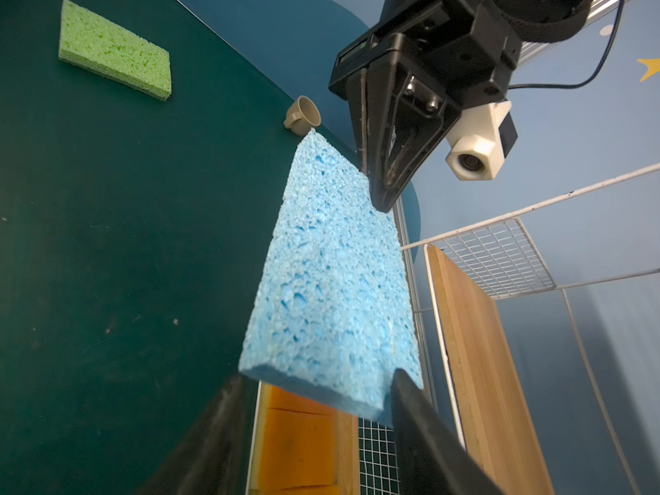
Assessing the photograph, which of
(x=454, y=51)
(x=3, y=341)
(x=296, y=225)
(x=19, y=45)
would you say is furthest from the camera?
(x=19, y=45)

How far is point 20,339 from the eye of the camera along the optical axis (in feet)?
0.70

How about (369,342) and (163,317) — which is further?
(163,317)

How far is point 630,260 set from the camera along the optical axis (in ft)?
1.39

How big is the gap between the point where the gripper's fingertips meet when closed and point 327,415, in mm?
339

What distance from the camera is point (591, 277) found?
1.468 ft

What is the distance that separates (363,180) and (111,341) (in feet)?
0.90

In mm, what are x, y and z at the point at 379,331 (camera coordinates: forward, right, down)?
(116, 19, 31)

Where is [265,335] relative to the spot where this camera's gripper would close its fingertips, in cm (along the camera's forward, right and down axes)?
(-1.6, -1.1, -2.0)

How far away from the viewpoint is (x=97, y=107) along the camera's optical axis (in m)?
0.30

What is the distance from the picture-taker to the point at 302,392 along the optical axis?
0.283 feet

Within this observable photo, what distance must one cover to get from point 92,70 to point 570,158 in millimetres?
740

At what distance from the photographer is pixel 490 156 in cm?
21.3

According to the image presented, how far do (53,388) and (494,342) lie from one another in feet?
1.39

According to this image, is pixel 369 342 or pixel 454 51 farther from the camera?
pixel 454 51

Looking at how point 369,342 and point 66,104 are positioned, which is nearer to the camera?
point 369,342

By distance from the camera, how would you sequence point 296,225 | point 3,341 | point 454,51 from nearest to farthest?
point 296,225 < point 454,51 < point 3,341

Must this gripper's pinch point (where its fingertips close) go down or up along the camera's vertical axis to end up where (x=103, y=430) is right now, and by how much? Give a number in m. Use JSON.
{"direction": "down", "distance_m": 0.106}

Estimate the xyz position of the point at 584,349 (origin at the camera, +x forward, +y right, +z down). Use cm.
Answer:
(43.4, 36.1, 13.5)

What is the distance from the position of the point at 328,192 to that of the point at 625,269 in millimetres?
512

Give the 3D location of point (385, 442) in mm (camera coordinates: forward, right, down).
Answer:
(479, 87, 292)

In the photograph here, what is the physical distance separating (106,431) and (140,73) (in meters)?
0.38

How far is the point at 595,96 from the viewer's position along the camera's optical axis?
50.7 cm

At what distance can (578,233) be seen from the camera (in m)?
0.47

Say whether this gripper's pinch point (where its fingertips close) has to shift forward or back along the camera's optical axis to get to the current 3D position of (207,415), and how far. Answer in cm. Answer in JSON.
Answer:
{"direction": "back", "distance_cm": 1.9}

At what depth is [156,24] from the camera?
394 mm

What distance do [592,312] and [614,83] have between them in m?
0.38
